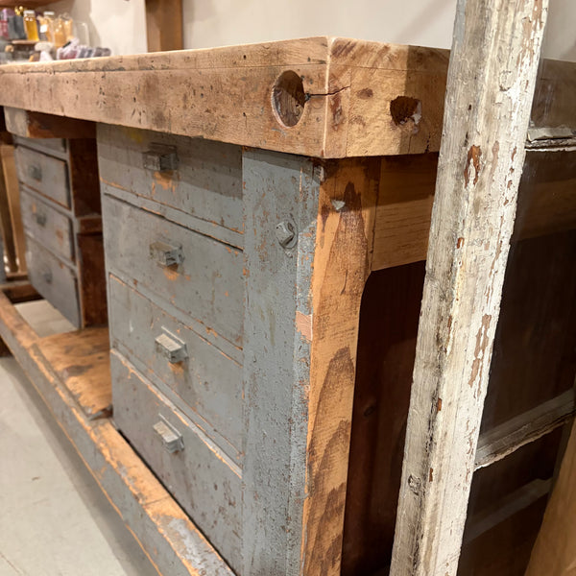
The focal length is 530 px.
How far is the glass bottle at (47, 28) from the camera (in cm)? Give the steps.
Edge pixels: (46, 11), (45, 41)
Actual size ≈ 15.6 cm
Size in the image = √((46 - 45)² + (41 - 11)²) = 30 px
Depth = focal length · actual size / size in the image = 530 · 15.6 / 30 = 275.6 cm
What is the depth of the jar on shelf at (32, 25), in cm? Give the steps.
Edge pixels: (28, 9), (33, 41)
Actual size ≈ 18.5 cm
Size in the image = √((33 - 28)² + (41 - 9)²) = 32 px
Depth = focal length · actual size / size in the image = 530 · 18.5 / 32 = 306.4 cm
